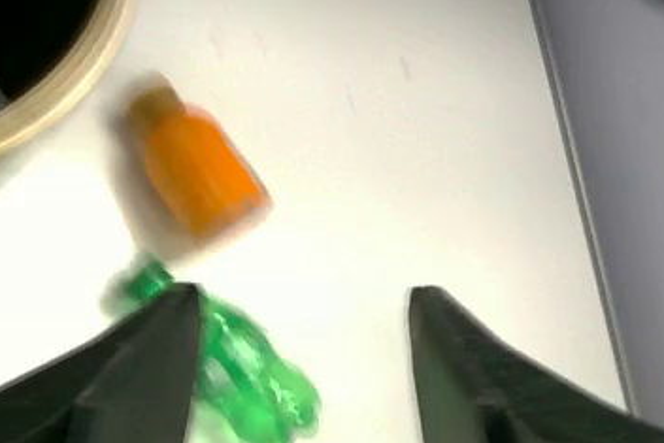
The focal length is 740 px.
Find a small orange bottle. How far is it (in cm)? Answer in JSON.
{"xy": [199, 174], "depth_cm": 48.8}
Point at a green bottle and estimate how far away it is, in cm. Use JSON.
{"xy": [270, 404], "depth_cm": 48.8}
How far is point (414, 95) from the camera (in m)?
0.731
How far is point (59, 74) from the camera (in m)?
0.235
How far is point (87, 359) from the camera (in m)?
0.102
